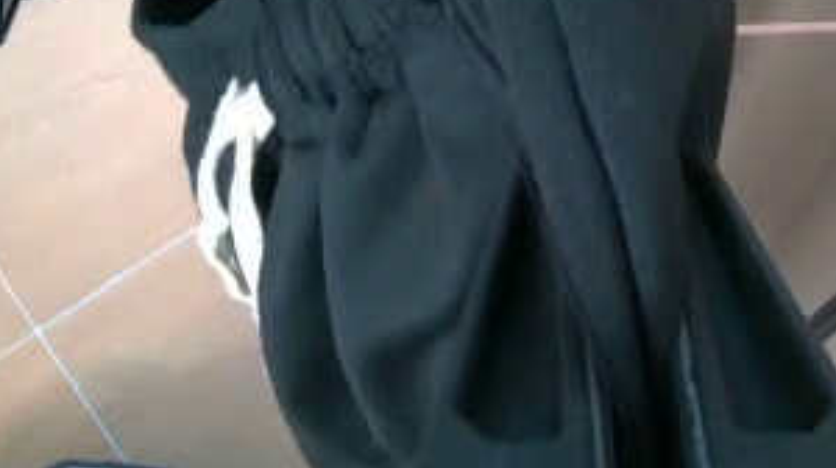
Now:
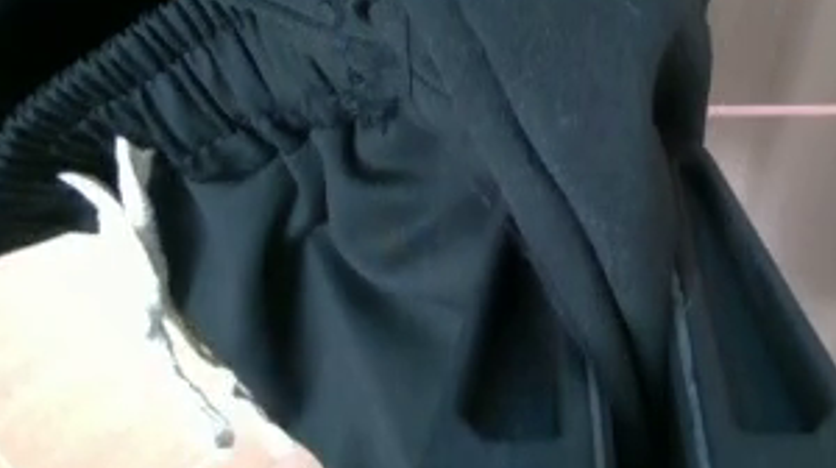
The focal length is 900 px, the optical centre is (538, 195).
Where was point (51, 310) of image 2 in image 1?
[20, 82]
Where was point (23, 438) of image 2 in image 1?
out of view
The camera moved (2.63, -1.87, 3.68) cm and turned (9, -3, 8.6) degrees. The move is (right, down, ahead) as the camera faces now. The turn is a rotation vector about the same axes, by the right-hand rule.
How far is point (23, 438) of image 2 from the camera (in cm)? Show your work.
Match in image 1: out of view, so can't triangulate
Estimated depth ≈ 130.7 cm
